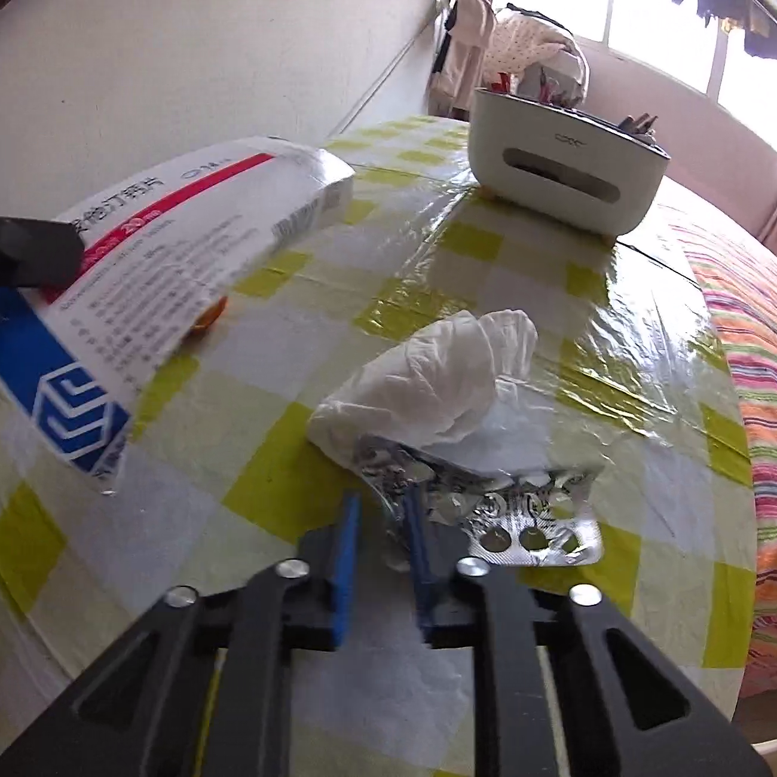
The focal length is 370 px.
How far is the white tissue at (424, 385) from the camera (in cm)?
14.4
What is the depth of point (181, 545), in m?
0.120
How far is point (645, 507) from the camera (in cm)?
13.6
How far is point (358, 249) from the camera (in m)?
0.246
